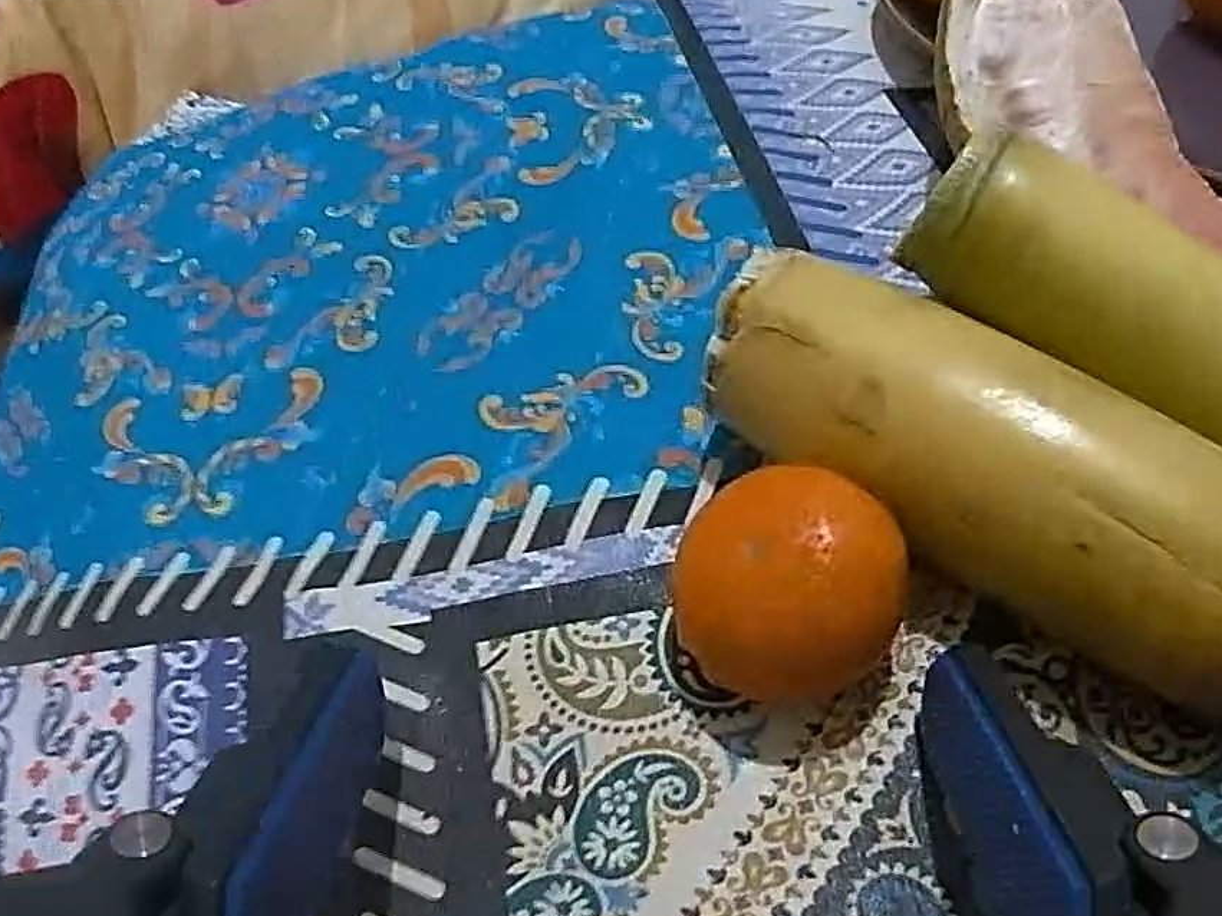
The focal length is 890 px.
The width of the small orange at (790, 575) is 3.2 cm.
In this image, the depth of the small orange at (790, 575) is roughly 11.2 cm.
